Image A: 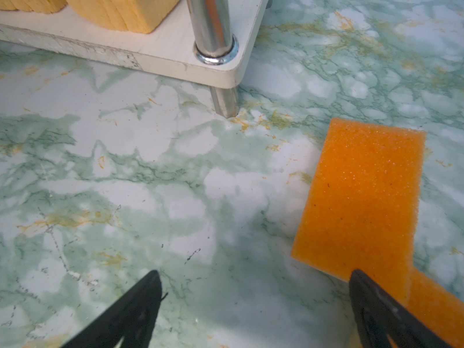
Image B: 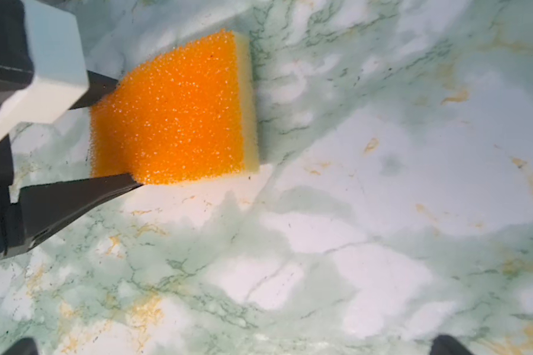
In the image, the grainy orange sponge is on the left.
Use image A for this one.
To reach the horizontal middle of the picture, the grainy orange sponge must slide left.
